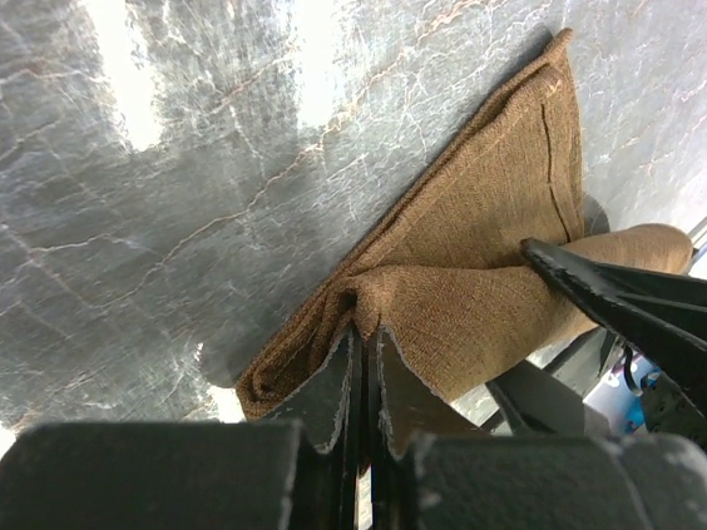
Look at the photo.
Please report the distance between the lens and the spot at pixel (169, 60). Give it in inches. Close to 3.6 inches.
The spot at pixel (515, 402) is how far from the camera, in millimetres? About 189 millimetres from the camera.
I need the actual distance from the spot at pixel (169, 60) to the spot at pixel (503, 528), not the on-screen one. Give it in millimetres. Close to 92 millimetres.
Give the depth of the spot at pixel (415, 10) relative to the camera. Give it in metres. About 0.123 metres.
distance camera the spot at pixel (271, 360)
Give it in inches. About 5.5 inches.
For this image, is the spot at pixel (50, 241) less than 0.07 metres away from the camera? No
